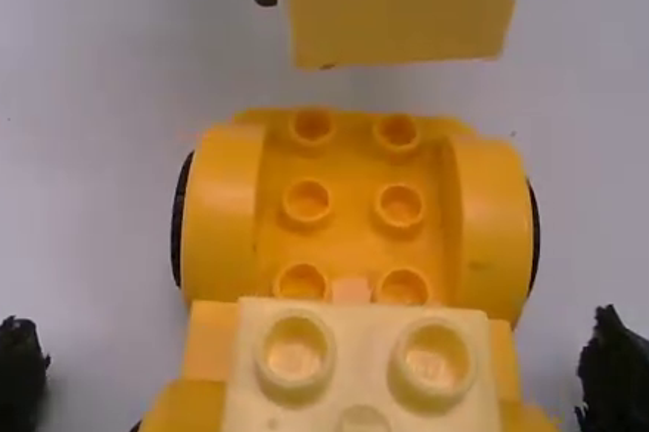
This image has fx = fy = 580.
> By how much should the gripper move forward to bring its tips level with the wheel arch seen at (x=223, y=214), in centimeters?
Approximately 0.7 centimeters
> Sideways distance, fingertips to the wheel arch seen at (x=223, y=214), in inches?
Left by 0.5 inches
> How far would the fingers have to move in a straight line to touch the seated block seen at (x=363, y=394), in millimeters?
Approximately 29 millimeters
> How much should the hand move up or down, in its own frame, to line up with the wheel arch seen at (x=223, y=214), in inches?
Up by 0.9 inches
